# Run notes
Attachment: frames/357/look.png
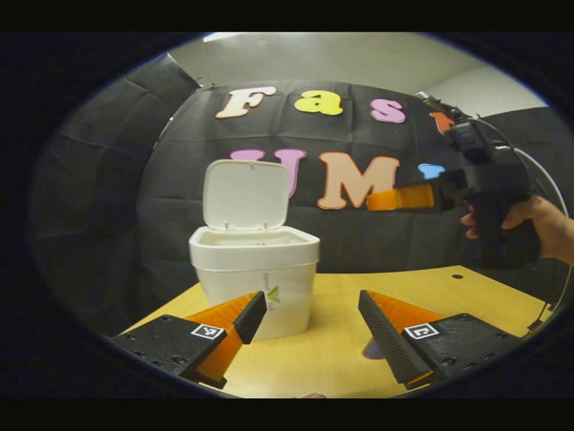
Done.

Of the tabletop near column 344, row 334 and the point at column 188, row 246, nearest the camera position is the tabletop near column 344, row 334.
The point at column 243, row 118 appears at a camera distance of 74.4 centimetres.
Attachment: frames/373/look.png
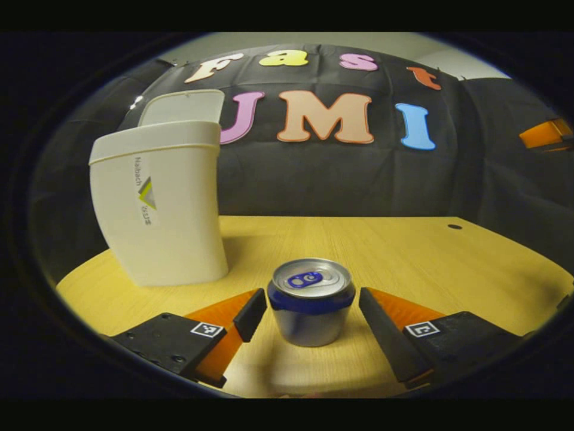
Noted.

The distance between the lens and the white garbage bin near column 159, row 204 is 22.3 centimetres.
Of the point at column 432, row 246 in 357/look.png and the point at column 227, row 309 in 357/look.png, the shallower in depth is the point at column 227, row 309 in 357/look.png.
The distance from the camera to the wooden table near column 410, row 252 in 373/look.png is 34.0 centimetres.
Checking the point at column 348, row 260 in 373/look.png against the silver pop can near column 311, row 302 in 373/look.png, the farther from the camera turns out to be the point at column 348, row 260 in 373/look.png.
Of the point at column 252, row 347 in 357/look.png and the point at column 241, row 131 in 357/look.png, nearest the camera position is the point at column 252, row 347 in 357/look.png.
